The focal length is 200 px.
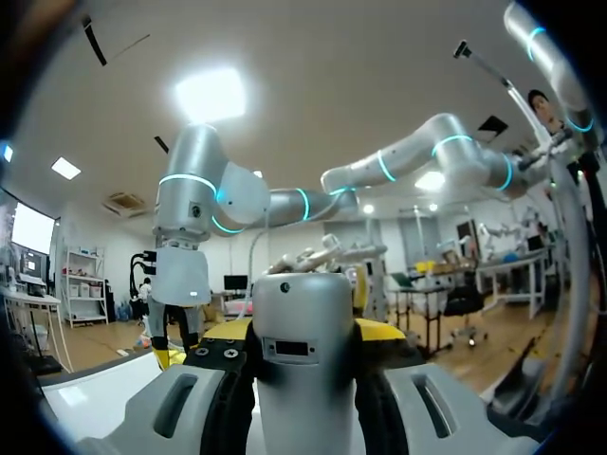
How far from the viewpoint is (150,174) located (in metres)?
2.358

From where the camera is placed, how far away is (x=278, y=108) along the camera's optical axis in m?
1.823

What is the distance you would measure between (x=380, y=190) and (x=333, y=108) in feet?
8.084

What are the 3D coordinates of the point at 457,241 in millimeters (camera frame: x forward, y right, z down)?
(4566, 4237, 194)

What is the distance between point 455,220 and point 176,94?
6.469 m

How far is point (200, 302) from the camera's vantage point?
0.740 feet

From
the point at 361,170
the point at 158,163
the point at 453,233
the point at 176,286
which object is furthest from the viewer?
the point at 453,233

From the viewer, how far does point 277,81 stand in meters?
1.471

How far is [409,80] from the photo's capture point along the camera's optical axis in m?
1.392

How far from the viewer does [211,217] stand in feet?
0.892

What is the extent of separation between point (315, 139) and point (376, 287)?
194.9 centimetres

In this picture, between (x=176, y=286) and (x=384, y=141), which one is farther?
(x=384, y=141)

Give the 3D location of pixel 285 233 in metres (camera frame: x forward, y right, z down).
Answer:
(5.317, -0.591, -0.020)

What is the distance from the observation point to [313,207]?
21.33 inches

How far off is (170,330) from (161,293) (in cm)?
423.7

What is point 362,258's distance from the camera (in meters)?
1.917

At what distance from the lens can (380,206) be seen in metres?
4.748

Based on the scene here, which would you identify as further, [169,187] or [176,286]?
[169,187]

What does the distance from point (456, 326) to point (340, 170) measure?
2.627 metres

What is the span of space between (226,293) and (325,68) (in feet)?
16.073

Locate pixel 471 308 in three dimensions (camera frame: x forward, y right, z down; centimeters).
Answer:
(143.0, 165.7, 75.2)

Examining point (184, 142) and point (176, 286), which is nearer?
point (176, 286)

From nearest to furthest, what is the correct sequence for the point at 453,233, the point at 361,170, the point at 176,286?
the point at 176,286, the point at 361,170, the point at 453,233
